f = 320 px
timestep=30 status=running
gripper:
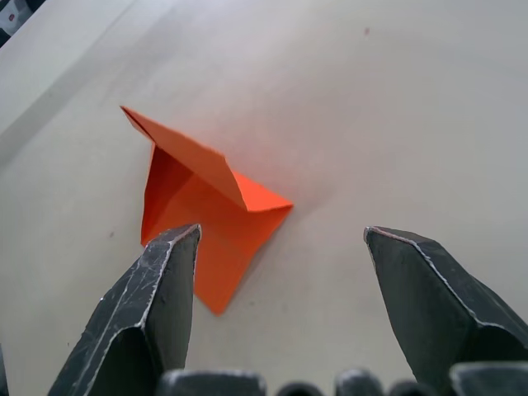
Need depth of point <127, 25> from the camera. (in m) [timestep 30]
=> Around 0.381 metres.
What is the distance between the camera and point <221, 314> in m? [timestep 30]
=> Around 0.164 metres.
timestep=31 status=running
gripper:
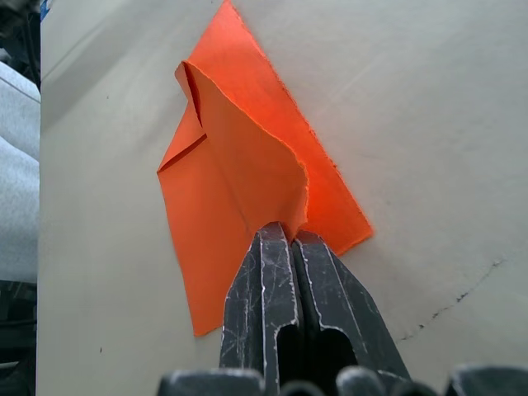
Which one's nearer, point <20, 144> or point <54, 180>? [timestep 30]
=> Point <54, 180>.
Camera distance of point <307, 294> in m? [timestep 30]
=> Around 0.150 metres.
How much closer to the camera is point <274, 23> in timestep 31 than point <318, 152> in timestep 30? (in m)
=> 0.037 metres.
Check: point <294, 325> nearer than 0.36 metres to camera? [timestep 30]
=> Yep.
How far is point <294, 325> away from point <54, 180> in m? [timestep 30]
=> Around 0.263 metres.
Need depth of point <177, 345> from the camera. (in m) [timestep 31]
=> Around 0.119 metres.
